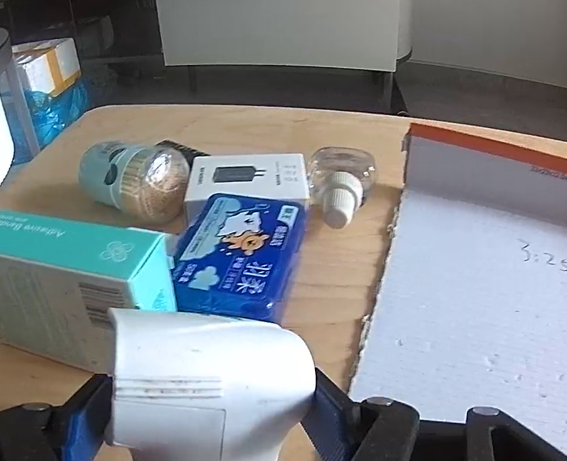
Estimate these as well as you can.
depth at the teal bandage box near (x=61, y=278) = 17.2 centimeters
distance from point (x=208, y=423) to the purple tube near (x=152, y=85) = purple tube not found
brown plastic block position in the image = not in this picture
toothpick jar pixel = (x=138, y=182)
